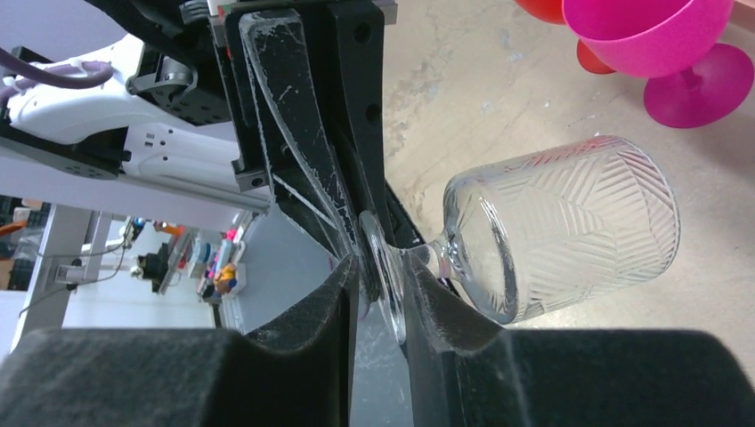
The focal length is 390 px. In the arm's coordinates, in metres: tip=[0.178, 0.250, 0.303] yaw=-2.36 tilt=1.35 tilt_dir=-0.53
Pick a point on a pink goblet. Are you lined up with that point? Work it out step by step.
Pink goblet: at (651, 37)
Where the gripper would land if lowered vertically: (634, 310)
Error right in the picture ≈ 0.083 m
Error up in the picture ≈ 0.133 m
Picture right, in the arm's axes = (cos(yaw), sin(yaw)) = (cos(-2.36), sin(-2.36)) = (-0.710, -0.704)
Picture up, in the arm's axes = (-sin(yaw), cos(yaw)) = (0.704, -0.710)
Move = error right · picture right + error up · picture up = 0.083 · (-0.710, -0.704) + 0.133 · (0.704, -0.710) = (0.035, -0.153) m
Target = tip + move = (0.178, 0.250) + (0.035, -0.153) = (0.213, 0.097) m
Distance to move = √(0.035² + (-0.153)²) = 0.157 m
Lined up (within 0.02 m)? 0.157 ≥ 0.02, so no
